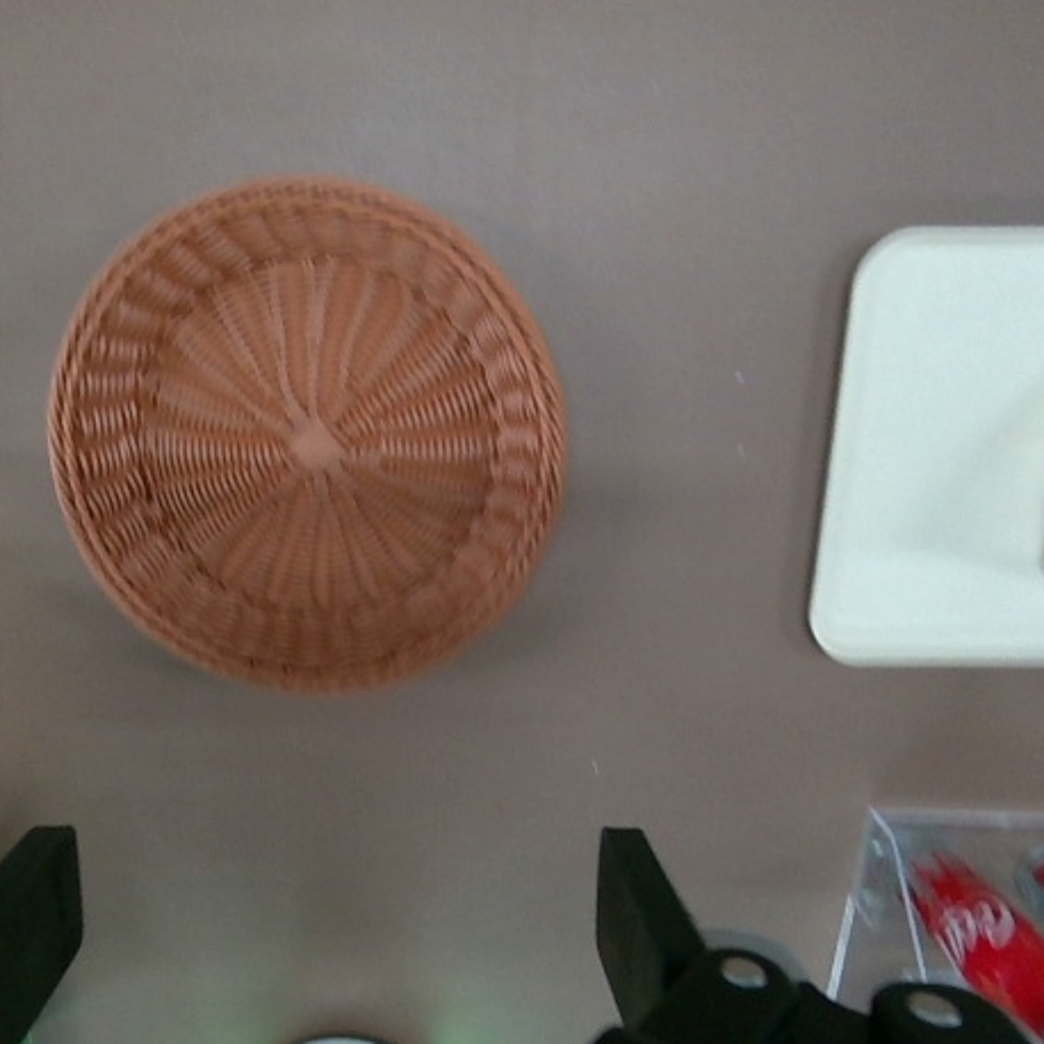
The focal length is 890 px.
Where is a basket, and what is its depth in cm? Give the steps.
Pixel: (306, 400)
Endpoints: (51, 434), (564, 434)
Span in pixels = 564 - 51 = 513 px
True span ~ 29.1 cm
Depth = focal length * true span / span in pixels = 890 * 29.1 / 513 = 50.5 cm
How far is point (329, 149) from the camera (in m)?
0.51
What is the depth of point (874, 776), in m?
0.61
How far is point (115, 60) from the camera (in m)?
0.50
